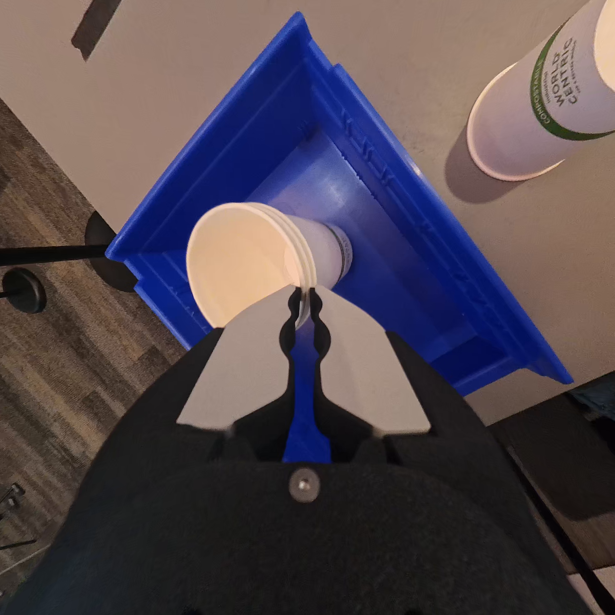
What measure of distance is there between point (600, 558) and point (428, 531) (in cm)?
195.7

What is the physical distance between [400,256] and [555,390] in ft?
0.699

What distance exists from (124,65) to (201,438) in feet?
1.257

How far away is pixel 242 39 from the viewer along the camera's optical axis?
240 millimetres

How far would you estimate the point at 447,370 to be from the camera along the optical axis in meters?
0.255

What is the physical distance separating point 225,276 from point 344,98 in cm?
13.4

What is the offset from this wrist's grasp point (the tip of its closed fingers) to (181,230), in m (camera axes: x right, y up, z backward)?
(-0.118, 0.063, -0.100)

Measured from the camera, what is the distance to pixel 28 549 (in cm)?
210.4

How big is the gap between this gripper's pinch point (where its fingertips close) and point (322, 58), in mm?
140

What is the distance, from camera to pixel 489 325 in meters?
0.213

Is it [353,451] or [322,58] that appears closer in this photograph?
[353,451]

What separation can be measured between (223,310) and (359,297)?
0.161 metres

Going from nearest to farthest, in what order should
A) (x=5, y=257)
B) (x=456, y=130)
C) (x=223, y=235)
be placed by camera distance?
(x=223, y=235) → (x=456, y=130) → (x=5, y=257)

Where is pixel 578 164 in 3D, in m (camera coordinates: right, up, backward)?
(0.228, 0.120, -0.216)

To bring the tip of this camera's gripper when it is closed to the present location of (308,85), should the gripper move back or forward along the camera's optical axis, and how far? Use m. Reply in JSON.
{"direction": "forward", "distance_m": 0.048}

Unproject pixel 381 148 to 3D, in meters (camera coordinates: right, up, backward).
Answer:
(0.048, 0.103, -0.168)

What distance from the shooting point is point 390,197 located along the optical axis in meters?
0.213

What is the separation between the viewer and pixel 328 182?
25.5cm

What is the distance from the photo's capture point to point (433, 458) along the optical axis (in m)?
0.058

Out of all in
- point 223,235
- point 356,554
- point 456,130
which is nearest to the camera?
point 356,554

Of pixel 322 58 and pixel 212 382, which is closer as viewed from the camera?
pixel 212 382

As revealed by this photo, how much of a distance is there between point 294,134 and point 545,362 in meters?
0.265

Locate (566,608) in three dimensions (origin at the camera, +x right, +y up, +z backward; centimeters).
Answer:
(3.9, -4.6, -3.9)

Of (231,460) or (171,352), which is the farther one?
(171,352)

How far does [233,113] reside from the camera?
172mm

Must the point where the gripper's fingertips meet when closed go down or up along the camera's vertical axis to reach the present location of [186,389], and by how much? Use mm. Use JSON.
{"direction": "down", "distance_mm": 33}

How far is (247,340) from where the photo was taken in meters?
0.089
